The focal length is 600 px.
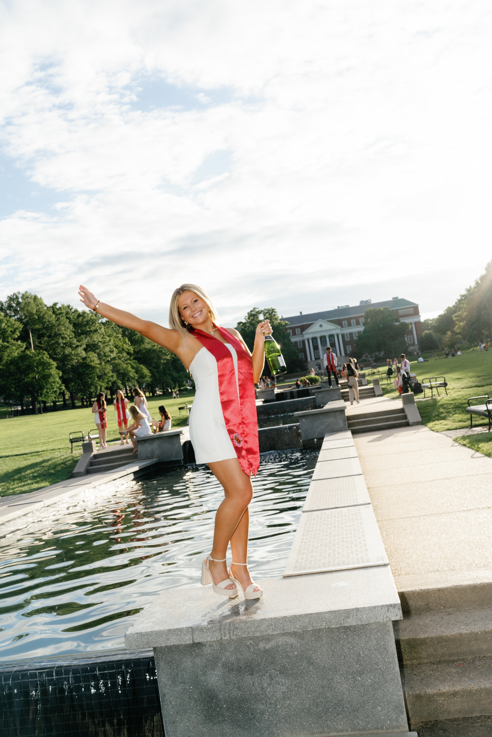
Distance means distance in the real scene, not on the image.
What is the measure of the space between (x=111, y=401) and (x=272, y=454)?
62.4m

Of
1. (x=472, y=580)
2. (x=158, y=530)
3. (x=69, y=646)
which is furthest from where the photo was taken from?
(x=158, y=530)

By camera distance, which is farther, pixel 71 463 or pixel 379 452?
pixel 71 463

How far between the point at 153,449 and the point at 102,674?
12600 millimetres

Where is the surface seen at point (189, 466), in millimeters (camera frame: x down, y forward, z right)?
(2547, 15562, -1448)

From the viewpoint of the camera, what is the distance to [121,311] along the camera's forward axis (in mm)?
3393

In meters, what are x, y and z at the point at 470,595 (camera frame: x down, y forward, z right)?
(1.37, 3.63, 1.35)

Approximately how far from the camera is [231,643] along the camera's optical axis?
3023 mm

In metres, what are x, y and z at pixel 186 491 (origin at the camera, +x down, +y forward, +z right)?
(2.28, 11.15, -1.10)

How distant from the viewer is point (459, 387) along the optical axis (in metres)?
24.4

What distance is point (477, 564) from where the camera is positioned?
4055mm

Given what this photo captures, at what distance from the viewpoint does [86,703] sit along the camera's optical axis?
379 cm

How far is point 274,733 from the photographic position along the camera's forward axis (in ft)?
9.81

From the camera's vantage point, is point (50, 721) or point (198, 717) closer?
point (198, 717)

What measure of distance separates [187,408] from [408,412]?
19.6 meters

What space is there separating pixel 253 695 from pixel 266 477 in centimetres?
853

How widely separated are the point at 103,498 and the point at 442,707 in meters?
9.77

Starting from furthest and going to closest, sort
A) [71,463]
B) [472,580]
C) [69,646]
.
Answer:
1. [71,463]
2. [69,646]
3. [472,580]

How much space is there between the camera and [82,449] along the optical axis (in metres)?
18.5

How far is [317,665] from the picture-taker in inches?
118

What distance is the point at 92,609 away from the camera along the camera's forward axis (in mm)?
5195

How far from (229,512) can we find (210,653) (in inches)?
28.0

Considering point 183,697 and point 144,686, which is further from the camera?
point 144,686
